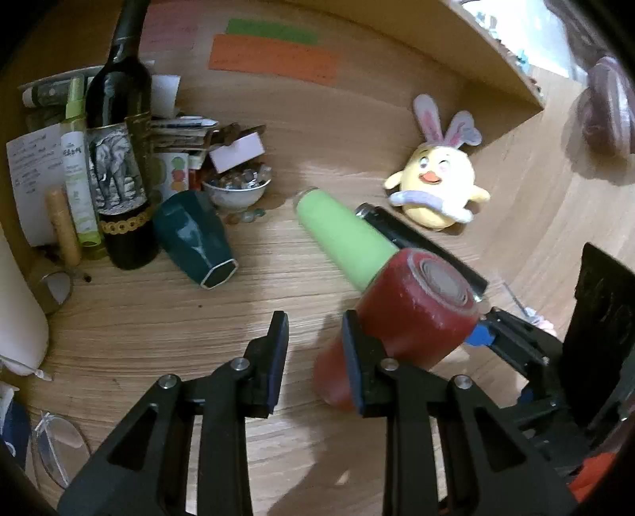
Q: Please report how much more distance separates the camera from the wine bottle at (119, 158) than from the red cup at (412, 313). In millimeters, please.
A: around 57mm
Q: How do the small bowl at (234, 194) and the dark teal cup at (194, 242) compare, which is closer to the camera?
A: the dark teal cup
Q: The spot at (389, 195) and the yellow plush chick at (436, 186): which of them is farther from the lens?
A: the spot at (389, 195)
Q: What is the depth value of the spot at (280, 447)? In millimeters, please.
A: around 135mm
